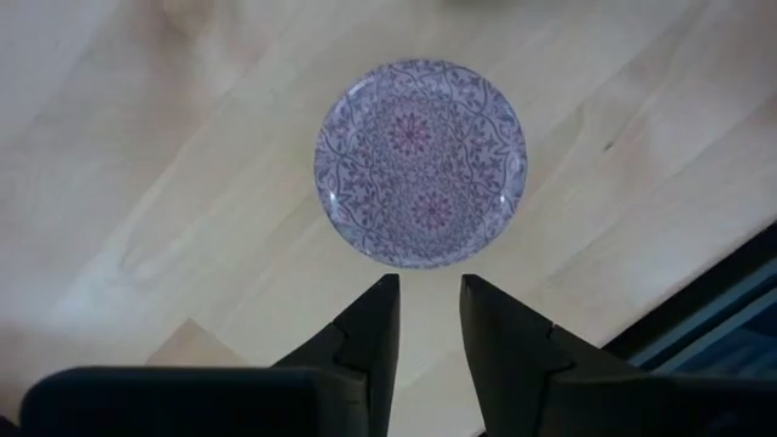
### How wide does the hand have to open to take the lavender puck at (421, 162)?
A. 33 mm
B. 63 mm
C. 18 mm
B.

### I want to know how far the lavender puck at (421, 162) is from the camera.
A. 118 mm
B. 234 mm
A.

### Based on this photo, what's the distance between the desk at (146, 146) and the lavender puck at (421, 162)?
A. 113 mm
B. 55 mm
C. 13 mm
D. 27 mm
A.

### What's the distance from my viewpoint to the desk at (146, 146)?
A. 154 mm
B. 83 mm
C. 540 mm
D. 289 mm
A.

